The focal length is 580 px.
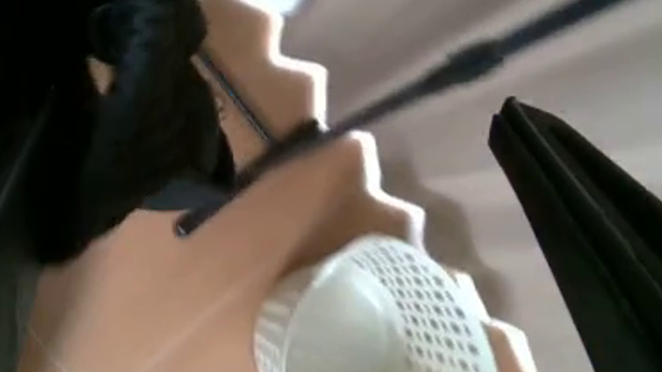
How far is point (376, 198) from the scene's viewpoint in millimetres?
1389

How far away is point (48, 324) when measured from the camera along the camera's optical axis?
3.501ft

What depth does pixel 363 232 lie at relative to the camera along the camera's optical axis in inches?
53.48

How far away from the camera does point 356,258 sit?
4.090ft

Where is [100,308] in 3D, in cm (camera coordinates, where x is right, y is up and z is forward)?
(-45.6, -24.5, 110.8)

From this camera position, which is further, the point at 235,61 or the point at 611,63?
the point at 235,61

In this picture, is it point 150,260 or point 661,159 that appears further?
point 150,260

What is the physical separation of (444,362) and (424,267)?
0.725 ft

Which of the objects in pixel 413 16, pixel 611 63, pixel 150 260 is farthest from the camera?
pixel 150 260

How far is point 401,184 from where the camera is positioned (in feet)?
4.301

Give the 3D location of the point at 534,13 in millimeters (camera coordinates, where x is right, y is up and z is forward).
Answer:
(237, 204, 710)

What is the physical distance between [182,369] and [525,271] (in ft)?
2.289

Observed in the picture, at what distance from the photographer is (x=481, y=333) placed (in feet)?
3.560

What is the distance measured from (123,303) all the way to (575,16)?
0.986 metres

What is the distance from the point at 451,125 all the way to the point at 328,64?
322 millimetres

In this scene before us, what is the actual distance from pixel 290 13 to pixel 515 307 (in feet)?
2.541

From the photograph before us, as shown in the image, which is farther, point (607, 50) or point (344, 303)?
point (344, 303)

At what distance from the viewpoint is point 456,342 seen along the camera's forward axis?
1155mm

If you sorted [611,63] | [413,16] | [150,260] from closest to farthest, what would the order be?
[611,63] → [413,16] → [150,260]

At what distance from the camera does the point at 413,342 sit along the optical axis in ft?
4.142

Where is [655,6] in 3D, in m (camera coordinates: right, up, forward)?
(0.352, 0.198, 0.675)

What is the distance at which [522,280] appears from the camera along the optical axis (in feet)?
3.975

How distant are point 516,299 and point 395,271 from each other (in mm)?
277
